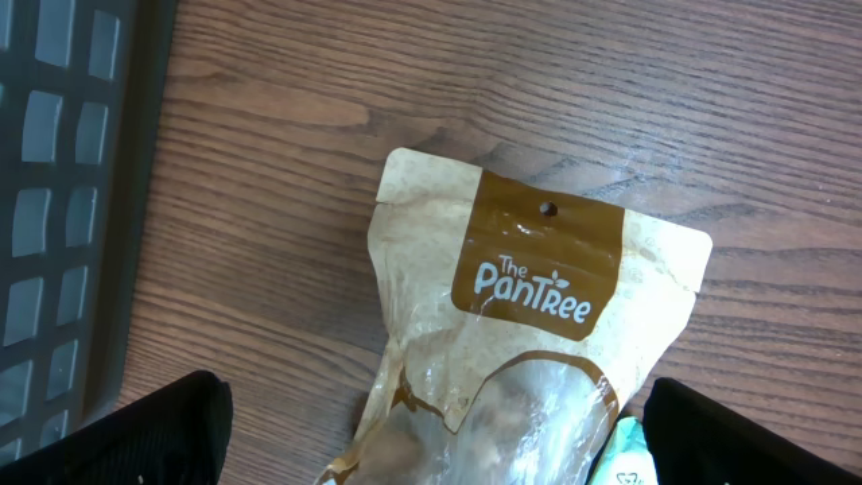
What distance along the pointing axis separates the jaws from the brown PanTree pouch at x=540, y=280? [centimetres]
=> 8.6 cm
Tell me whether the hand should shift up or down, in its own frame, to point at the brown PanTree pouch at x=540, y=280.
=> down
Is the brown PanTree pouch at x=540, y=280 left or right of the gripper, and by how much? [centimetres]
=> 4.5 cm to the right
